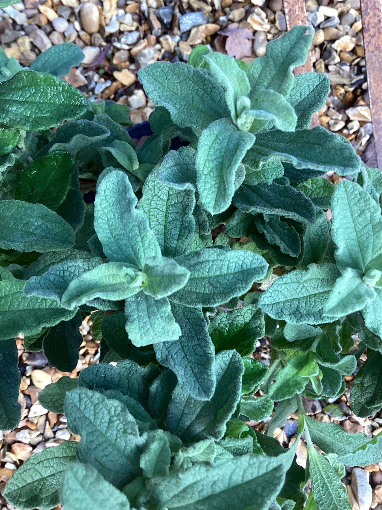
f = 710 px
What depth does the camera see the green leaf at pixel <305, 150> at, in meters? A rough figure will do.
0.41 m
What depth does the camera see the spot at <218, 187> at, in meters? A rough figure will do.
0.40 m
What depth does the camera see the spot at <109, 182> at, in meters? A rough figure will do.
0.40 m
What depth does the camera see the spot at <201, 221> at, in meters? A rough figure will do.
0.46 m
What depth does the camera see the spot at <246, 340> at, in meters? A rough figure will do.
0.45 m
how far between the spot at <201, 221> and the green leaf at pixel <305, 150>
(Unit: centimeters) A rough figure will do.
8 cm
